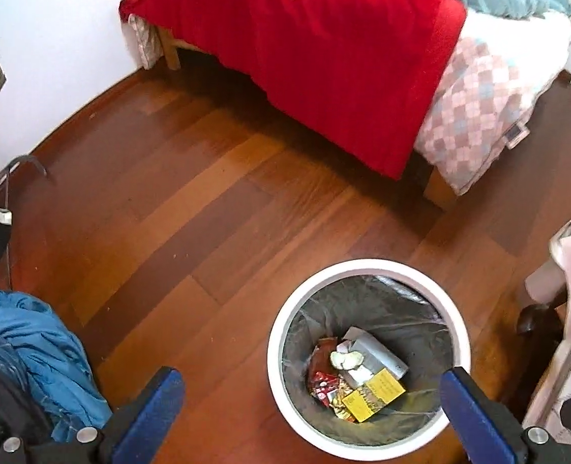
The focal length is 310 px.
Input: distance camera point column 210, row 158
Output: about 36.2 in
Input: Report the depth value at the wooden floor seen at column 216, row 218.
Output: about 31.1 in
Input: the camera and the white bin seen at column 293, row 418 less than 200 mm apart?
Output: no
